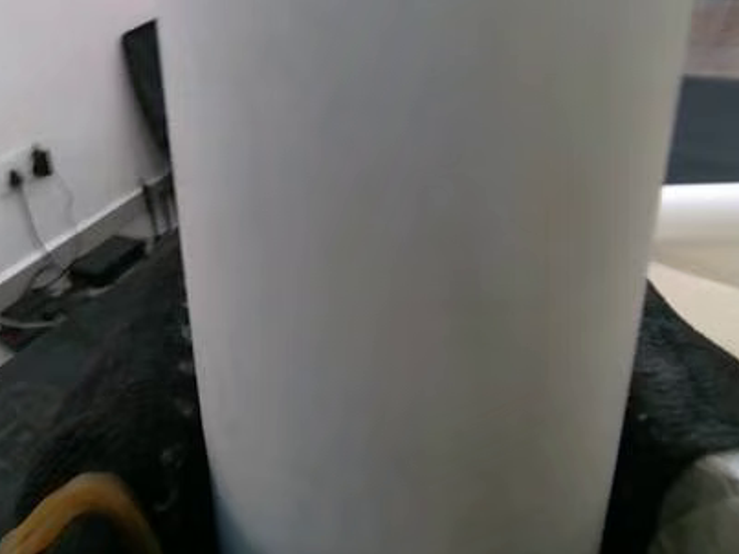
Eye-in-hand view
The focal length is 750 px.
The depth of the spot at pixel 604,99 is 5.7 centimeters.
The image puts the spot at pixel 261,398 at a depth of 5.9 centimeters.
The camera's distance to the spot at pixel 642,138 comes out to 6.1 centimeters.
